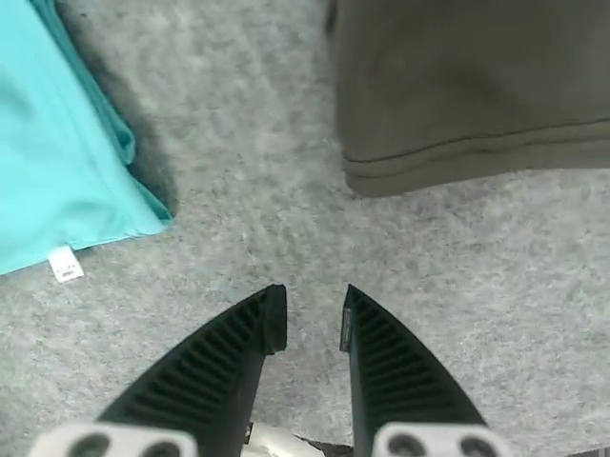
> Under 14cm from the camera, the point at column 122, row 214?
nope
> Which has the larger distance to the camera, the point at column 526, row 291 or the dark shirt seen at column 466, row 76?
the point at column 526, row 291
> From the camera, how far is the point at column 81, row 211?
approx. 18.8cm
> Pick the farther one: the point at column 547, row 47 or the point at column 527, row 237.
the point at column 527, row 237
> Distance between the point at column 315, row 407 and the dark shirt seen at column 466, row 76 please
approx. 19.9cm
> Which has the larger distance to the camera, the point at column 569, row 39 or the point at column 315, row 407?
the point at column 315, row 407
